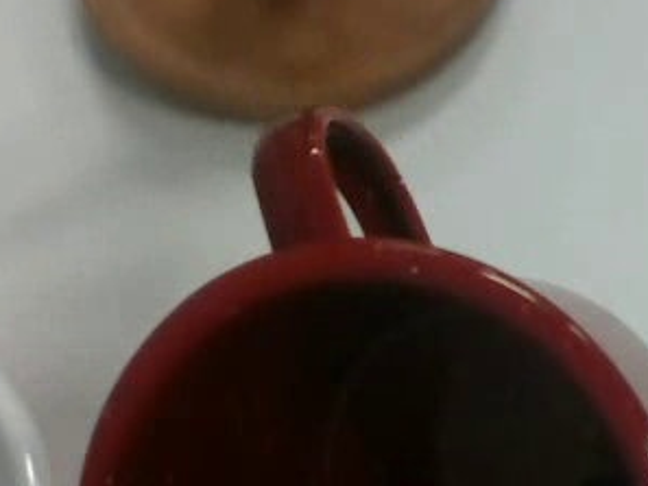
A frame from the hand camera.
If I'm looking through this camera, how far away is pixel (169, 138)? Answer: 435 mm
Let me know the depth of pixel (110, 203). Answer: 428 mm
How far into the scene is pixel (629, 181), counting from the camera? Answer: 385 mm
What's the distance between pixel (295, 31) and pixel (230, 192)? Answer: 56 mm
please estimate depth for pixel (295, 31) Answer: 428 mm
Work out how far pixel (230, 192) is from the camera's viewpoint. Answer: 420 mm
